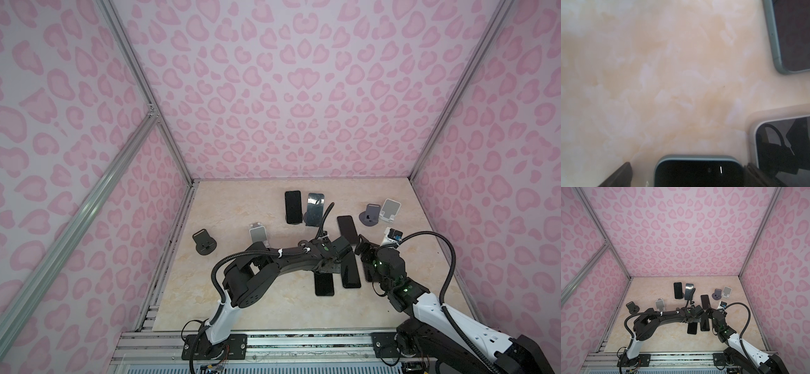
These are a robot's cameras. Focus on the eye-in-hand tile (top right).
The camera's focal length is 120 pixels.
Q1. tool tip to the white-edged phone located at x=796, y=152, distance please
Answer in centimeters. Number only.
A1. 8.8

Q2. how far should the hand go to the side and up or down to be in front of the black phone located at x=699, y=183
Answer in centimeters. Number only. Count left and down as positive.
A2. (-1.0, 0.7)

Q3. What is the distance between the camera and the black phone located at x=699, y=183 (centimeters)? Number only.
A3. 9.3

